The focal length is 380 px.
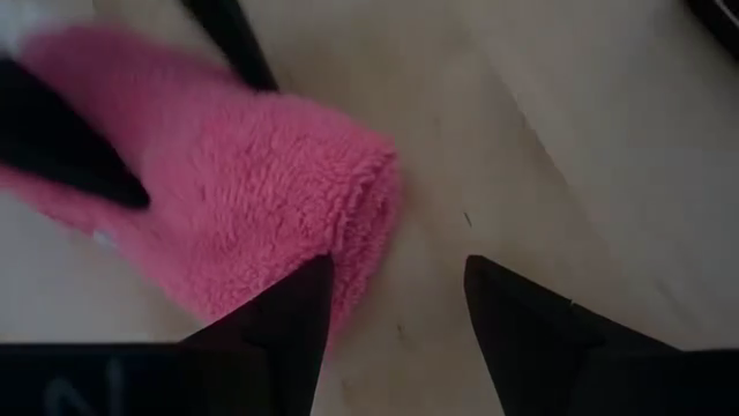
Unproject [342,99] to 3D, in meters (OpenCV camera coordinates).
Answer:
(-0.011, -0.041, 0.138)

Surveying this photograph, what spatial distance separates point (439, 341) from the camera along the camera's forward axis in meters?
0.114

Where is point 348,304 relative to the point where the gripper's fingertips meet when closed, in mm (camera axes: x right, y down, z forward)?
(-18, 11, 11)

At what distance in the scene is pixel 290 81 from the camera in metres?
0.145

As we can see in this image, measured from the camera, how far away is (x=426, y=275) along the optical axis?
0.119 meters

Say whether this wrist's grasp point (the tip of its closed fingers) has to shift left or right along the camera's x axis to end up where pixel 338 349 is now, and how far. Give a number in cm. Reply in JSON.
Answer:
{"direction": "left", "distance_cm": 2.1}

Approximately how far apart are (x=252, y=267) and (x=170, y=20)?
127mm

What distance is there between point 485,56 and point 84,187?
148mm

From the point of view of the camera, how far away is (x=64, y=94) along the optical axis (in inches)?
5.62

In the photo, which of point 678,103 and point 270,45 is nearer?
point 678,103

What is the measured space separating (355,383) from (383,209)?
0.056 meters

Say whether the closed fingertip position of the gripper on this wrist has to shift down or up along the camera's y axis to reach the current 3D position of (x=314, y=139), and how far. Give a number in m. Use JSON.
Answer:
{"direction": "up", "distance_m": 0.042}

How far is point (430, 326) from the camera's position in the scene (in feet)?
0.379

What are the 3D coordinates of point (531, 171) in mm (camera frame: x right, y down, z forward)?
(49, -12, 116)

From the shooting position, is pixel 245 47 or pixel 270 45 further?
pixel 270 45

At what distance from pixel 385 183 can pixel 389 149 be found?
0.011 metres

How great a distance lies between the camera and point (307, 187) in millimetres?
116

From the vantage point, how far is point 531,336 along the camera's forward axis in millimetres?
72

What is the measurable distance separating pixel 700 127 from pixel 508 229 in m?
0.060

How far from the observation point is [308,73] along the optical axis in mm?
144

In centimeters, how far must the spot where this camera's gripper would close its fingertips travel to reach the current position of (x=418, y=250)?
1.4

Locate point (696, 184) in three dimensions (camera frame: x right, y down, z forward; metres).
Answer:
(0.091, -0.008, 0.103)

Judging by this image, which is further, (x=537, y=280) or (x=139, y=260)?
(x=139, y=260)

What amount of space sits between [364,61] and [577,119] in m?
0.076

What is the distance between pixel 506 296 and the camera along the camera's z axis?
0.081 m
